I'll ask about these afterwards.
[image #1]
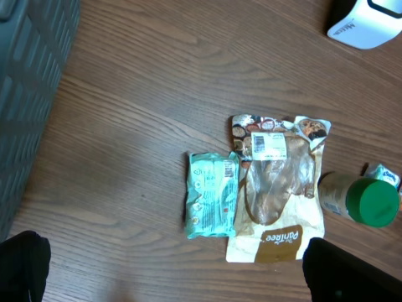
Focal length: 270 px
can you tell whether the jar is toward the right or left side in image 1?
right
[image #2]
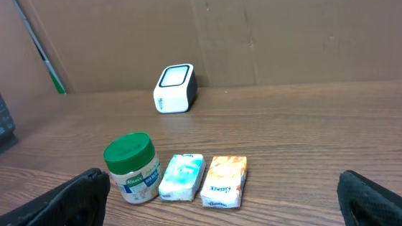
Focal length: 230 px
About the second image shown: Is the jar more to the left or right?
left
